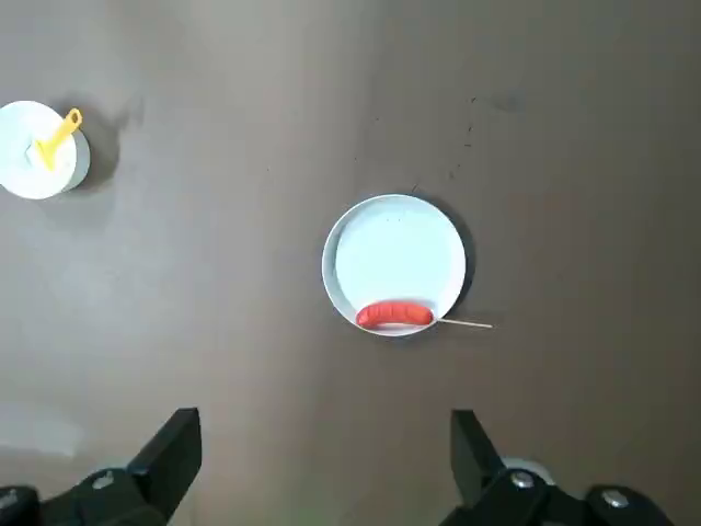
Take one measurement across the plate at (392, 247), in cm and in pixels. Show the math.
Physical span ≈ 18.2 cm
Opposite edges: (323, 262), (465, 256)
Span in the image = √((465 - 323)² + (262 - 256)²) = 142 px
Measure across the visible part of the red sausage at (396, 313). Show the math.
Physical span ≈ 9.5 cm
Opposite edges: (356, 316), (430, 311)
Span in the image = √((430 - 356)² + (316 - 311)²) = 74 px
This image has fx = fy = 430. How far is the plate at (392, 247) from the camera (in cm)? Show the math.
Depth = focal length · physical span / span in the image = 430 · 18.2 / 142 = 55.1 cm
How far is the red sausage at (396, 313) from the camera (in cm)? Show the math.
Depth = focal length · physical span / span in the image = 430 · 9.5 / 74 = 55.2 cm
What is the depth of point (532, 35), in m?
0.513
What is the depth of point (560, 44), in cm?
51.3
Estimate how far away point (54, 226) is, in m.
0.582
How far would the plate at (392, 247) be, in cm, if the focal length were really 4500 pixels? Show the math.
Depth = focal length · physical span / span in the image = 4500 · 18.2 / 142 = 576.8 cm
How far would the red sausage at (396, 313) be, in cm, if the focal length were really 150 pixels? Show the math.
Depth = focal length · physical span / span in the image = 150 · 9.5 / 74 = 19.3 cm
